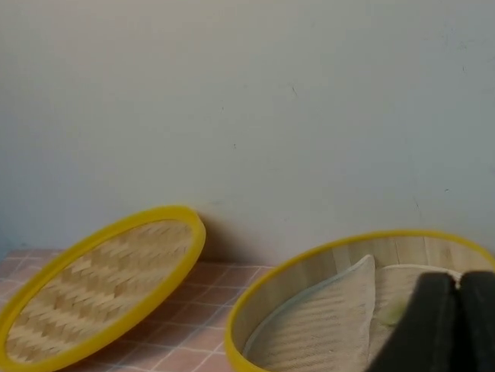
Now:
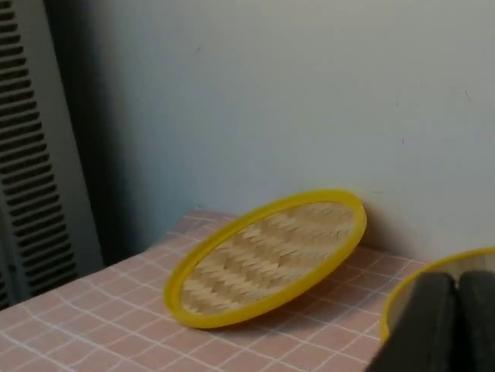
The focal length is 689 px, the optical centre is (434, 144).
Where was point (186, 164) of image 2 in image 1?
out of view
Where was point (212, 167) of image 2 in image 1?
[29, 201]
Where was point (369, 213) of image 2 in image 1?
[208, 225]
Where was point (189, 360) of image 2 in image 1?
out of view
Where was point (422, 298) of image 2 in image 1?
on the gripper
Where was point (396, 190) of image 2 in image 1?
[235, 198]
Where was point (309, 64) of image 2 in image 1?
[120, 77]
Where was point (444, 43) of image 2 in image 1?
[261, 40]
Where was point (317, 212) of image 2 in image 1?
[152, 232]
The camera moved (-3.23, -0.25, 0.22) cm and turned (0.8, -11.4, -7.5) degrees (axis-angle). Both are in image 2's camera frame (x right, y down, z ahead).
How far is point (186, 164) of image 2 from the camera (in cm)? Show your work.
In image 1: out of view, so can't triangulate
Depth ≈ 116.4 cm
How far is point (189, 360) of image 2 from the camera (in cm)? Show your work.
In image 1: out of view, so can't triangulate
Depth ≈ 73.0 cm
